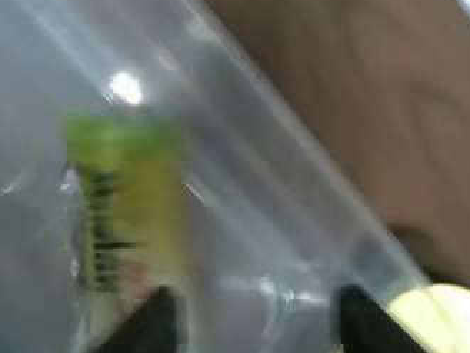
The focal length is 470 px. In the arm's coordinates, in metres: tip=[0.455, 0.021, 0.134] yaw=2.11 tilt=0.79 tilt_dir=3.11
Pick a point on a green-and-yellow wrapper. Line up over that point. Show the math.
Green-and-yellow wrapper: at (125, 209)
Going straight down, the gripper lands at: (110, 266)
Gap right in the image ≈ 0.005 m
Gap up in the image ≈ 0.025 m
Image right, in the arm's axes = (cos(yaw), sin(yaw)) = (cos(2.11), sin(2.11)) = (-0.513, 0.858)
Image up, in the arm's axes = (-sin(yaw), cos(yaw)) = (-0.858, -0.513)
Move = gap right · image right + gap up · image up = 0.005 · (-0.513, 0.858) + 0.025 · (-0.858, -0.513) = (-0.024, -0.009) m
Target = tip + move = (0.455, 0.021) + (-0.024, -0.009) = (0.431, 0.012) m
Length of the move = √((-0.024)² + (-0.009)²) = 0.026 m
Lined up to begin with (within 0.02 m)? 0.026 ≥ 0.02, so no
